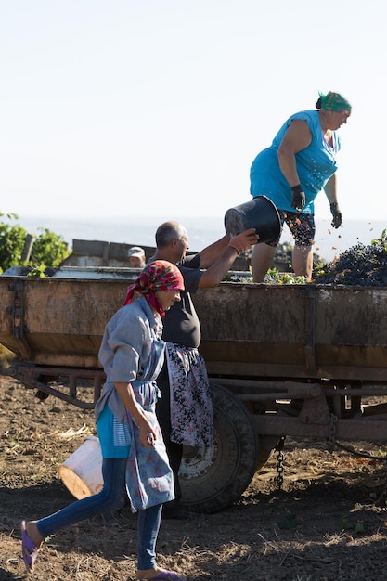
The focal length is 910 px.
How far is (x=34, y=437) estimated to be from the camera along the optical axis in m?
8.40

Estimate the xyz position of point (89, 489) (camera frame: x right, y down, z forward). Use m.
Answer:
(-0.71, 1.36, 6.21)

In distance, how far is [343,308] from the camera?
6039 millimetres

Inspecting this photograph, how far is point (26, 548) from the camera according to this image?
15.6ft

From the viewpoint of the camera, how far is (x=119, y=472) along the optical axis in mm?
4594

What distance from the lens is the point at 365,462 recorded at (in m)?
7.64

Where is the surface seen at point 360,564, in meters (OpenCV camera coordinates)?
(0.92, 1.50, 4.98)

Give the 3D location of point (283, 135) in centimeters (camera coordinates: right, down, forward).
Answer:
(71, -122, 713)

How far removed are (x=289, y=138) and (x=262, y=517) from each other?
9.38 feet

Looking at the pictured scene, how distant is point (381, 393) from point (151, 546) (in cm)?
220

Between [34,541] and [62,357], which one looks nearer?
[34,541]

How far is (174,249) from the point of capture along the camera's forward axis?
567cm

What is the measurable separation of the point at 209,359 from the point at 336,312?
1.03m

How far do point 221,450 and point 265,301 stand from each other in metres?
1.08

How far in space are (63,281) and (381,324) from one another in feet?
7.47

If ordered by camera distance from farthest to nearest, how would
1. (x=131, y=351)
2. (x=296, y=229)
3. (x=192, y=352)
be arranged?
(x=296, y=229) > (x=192, y=352) > (x=131, y=351)

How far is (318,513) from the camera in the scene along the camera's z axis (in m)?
6.16

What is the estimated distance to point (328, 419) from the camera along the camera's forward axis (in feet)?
20.4

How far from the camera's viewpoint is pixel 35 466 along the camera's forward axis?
24.7 ft

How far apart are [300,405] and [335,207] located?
202 centimetres

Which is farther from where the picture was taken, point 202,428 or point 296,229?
point 296,229

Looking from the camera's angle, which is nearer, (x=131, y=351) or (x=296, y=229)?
(x=131, y=351)

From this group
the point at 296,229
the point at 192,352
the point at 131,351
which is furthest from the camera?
the point at 296,229
